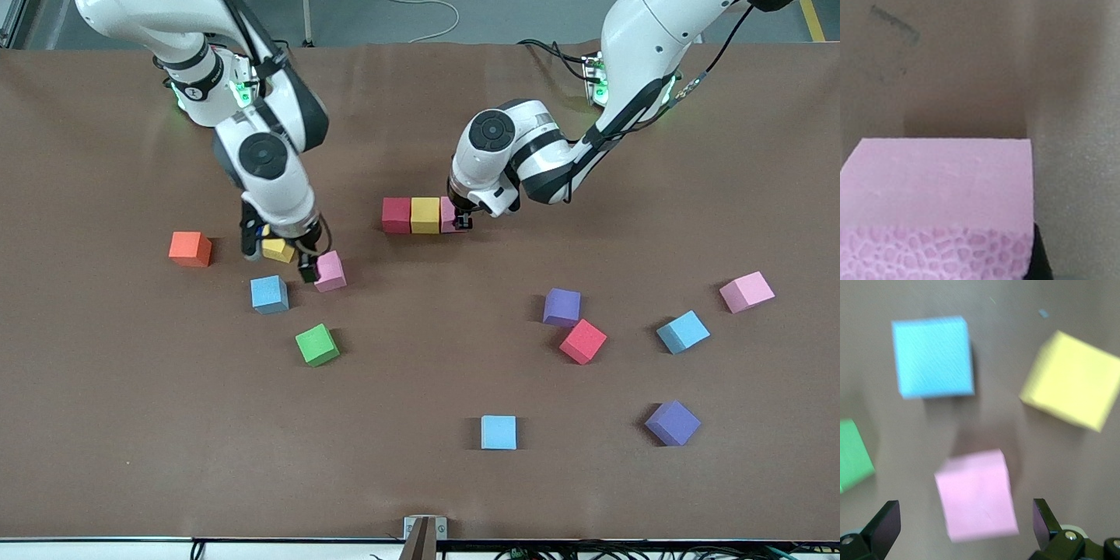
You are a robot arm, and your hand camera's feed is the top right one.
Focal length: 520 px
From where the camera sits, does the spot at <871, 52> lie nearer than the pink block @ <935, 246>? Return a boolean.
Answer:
False
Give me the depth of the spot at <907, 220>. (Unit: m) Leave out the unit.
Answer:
0.132
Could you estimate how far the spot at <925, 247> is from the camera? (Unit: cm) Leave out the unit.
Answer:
13.0
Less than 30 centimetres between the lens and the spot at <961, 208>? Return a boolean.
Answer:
True
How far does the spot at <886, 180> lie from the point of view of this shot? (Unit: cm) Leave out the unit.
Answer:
15.1
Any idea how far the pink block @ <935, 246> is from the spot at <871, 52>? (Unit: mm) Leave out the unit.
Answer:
84
